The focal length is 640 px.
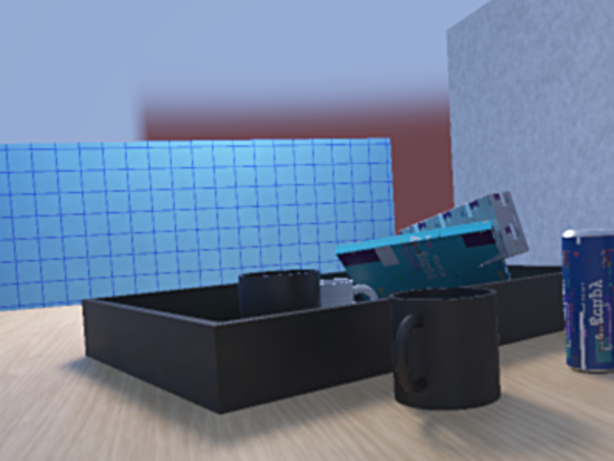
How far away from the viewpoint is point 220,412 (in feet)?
1.746

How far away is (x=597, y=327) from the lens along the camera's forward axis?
56.4cm

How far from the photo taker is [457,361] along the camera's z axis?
0.491 metres

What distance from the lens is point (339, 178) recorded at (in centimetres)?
171.4

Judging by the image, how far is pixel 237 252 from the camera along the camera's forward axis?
5.427ft

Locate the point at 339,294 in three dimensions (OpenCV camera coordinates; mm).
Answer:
(42, 82, 806)

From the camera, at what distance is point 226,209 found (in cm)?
165.0

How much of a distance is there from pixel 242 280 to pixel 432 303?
0.231 m

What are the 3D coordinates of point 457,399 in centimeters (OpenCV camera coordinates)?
(11.9, 13.4, 49.1)

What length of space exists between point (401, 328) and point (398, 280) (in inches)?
19.87

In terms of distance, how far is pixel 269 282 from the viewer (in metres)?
0.636

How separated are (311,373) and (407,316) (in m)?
0.124

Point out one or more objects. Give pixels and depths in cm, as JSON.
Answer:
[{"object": "mug", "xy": [446, 348], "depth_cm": 49.2}, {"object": "can", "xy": [593, 300], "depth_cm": 56.5}, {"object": "book", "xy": [426, 260], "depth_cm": 93.0}]

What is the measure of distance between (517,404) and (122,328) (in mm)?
441

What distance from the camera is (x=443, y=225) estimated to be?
0.956 meters
